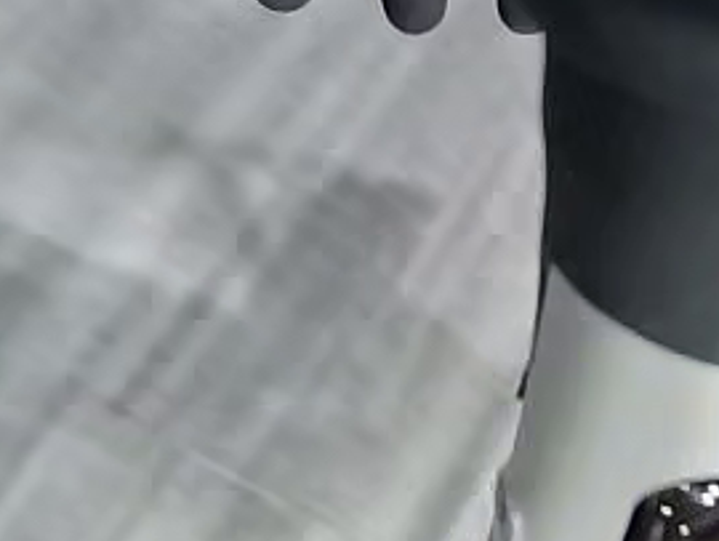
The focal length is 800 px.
the camera and point column 456, row 433 less than 0.9 m apart? Yes or no?
=> Yes
Roughly how much farther back than point column 677, row 329 is point column 557, row 387? Report lengths in metres.
=> 0.020 m
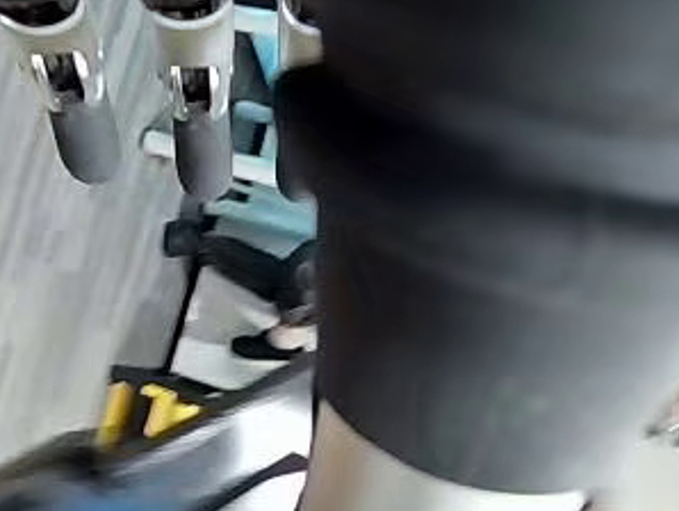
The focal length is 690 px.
the camera and point column 484, row 359 less than 0.13 m apart? Yes or no?
=> Yes
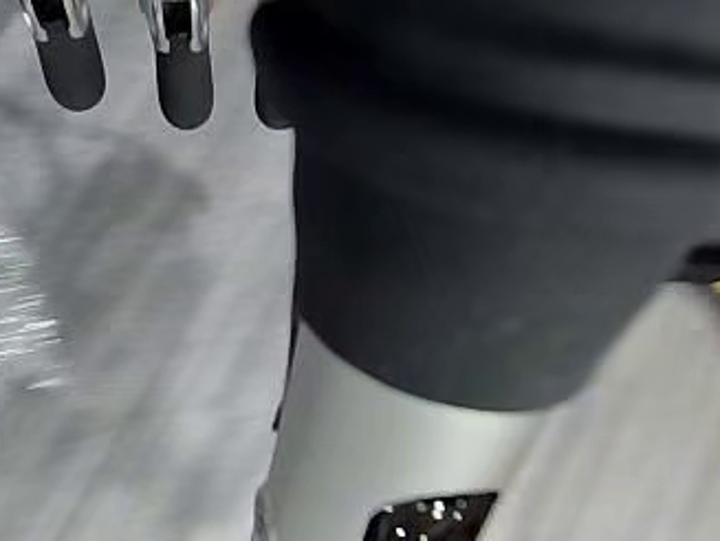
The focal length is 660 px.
the camera and point column 566, row 130 less than 0.09 m apart? Yes or no?
=> Yes
